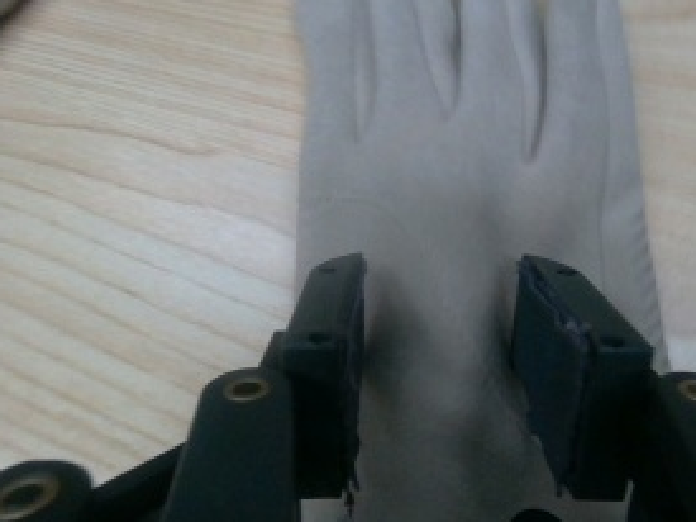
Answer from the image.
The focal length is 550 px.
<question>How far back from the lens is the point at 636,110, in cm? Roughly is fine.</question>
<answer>14 cm</answer>
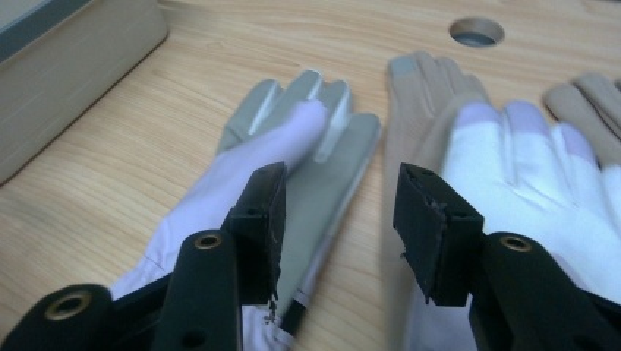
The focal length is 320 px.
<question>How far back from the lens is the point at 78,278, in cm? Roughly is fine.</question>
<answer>21 cm</answer>
